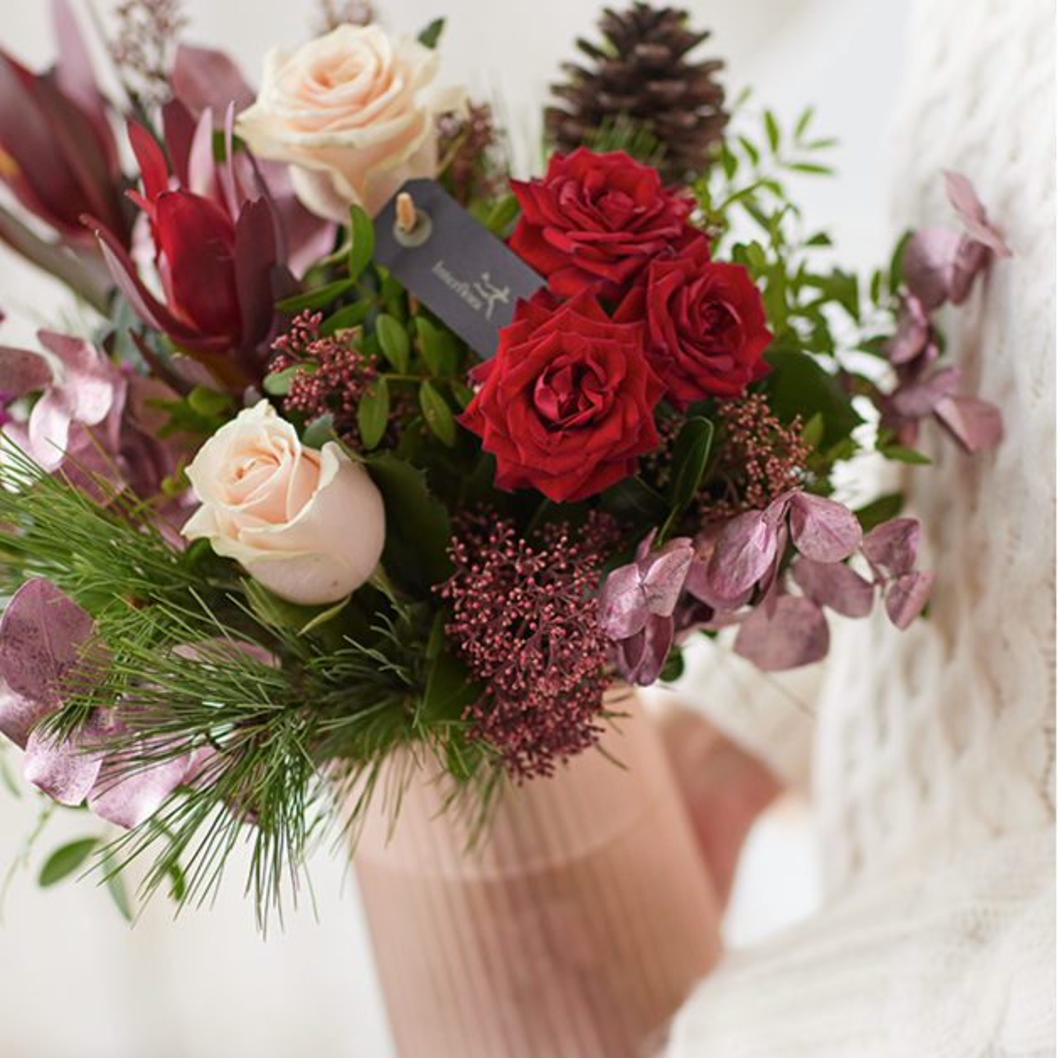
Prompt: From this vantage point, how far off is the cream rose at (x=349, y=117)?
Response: That's 62.7 cm.

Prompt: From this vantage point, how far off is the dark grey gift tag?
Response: That's 62.2 cm.

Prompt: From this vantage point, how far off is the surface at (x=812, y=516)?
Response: That's 56.4 cm.

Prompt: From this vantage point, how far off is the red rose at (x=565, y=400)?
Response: That's 55.9 cm.

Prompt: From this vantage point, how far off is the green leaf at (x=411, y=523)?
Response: That's 60.8 cm.

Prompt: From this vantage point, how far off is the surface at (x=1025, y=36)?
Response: That's 64.9 cm.

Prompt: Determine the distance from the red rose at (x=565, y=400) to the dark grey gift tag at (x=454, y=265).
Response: It's about 9.1 cm.

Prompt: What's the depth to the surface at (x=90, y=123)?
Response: 71.5 cm.

